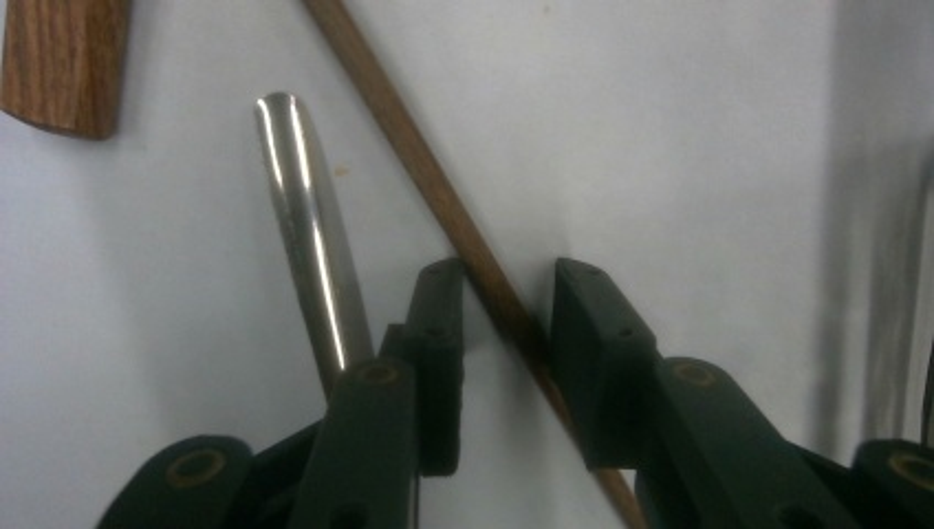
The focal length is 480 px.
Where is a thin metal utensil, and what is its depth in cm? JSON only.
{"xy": [300, 181], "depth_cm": 10.0}
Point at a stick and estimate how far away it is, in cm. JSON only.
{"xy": [509, 316], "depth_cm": 10.8}
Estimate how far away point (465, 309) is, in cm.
10.8
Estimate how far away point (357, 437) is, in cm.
5.5
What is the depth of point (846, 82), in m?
0.10
